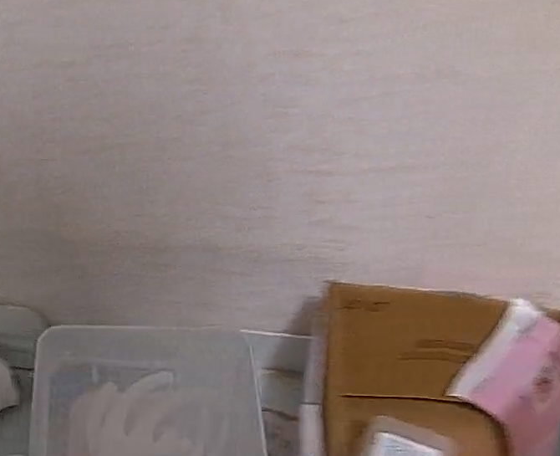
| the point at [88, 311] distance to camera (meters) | 0.343 |
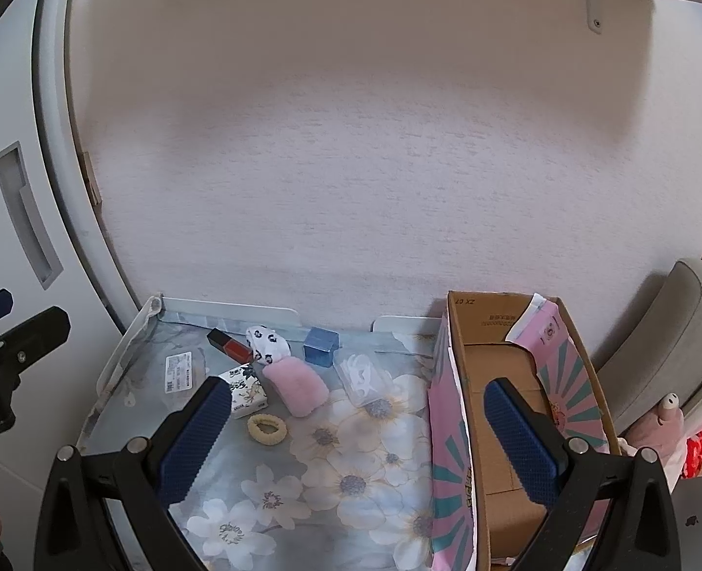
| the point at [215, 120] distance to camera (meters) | 0.259 |
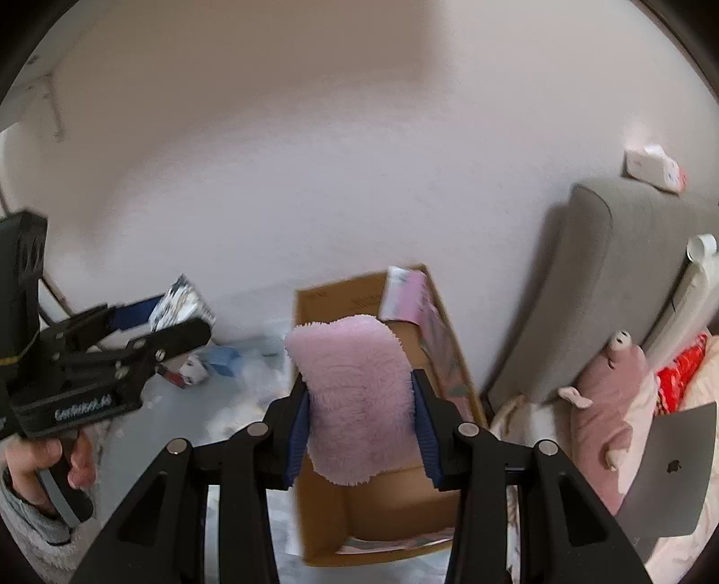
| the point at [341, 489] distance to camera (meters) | 0.252 |
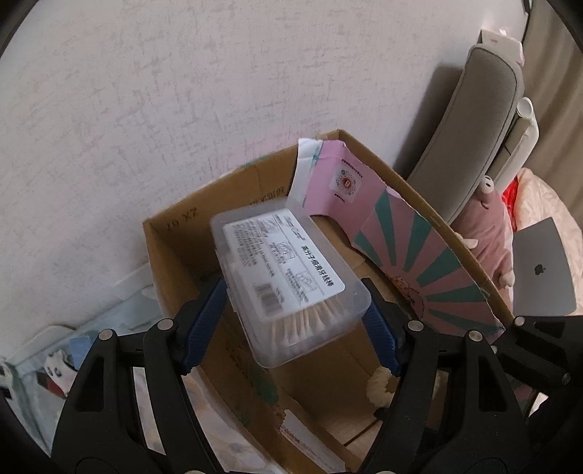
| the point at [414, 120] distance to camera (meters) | 0.255 |
